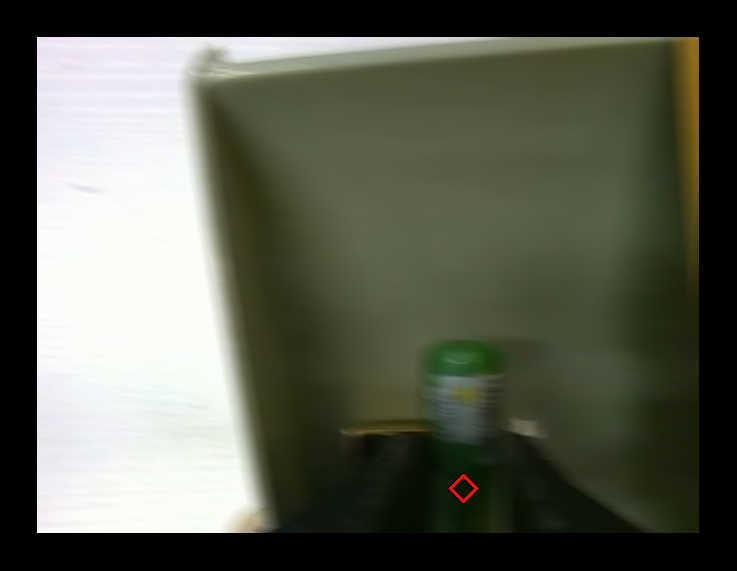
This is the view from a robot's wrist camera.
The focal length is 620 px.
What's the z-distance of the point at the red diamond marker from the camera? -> 140 mm
